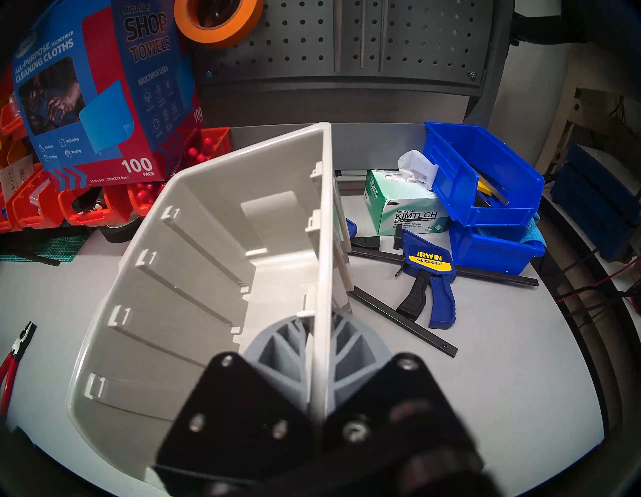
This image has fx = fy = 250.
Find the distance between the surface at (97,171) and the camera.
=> Measured from the camera, the surface at (97,171) is 0.253m away.
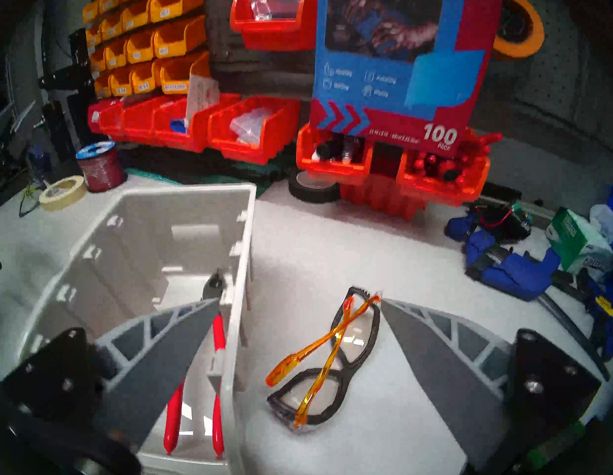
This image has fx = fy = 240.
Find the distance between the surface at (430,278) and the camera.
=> Measured from the camera, the surface at (430,278) is 0.317m away.
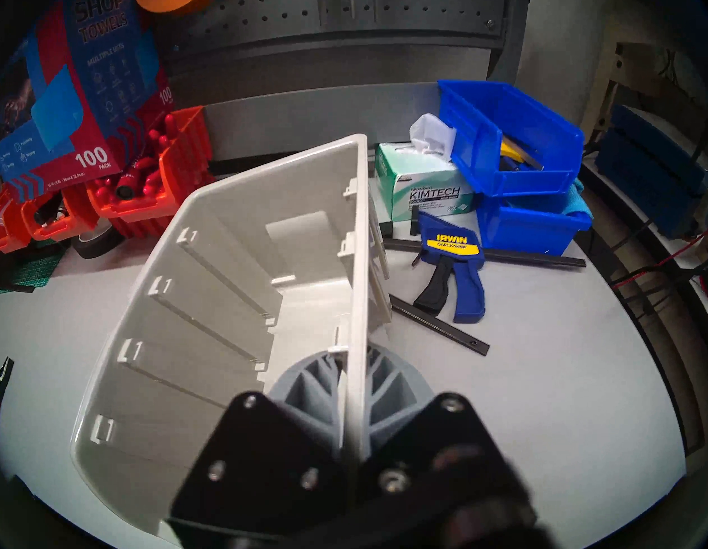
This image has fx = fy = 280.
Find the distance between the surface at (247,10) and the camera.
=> Measured from the camera, the surface at (247,10) is 0.270m away.
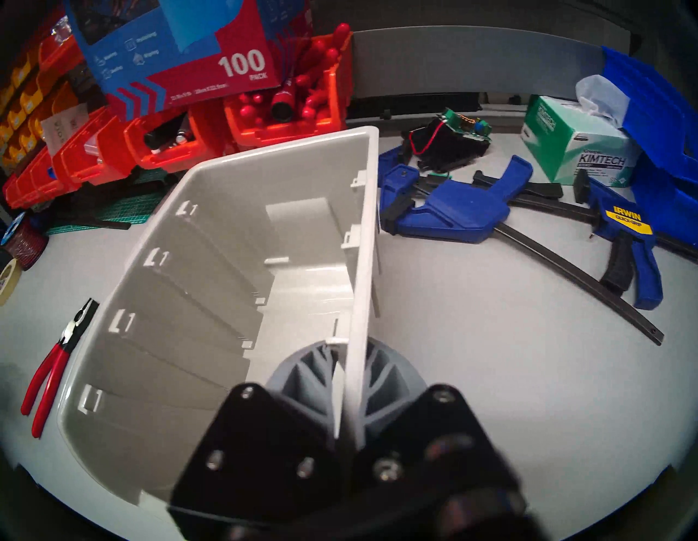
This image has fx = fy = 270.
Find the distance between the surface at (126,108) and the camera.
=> Measured from the camera, the surface at (126,108) is 0.214m away.
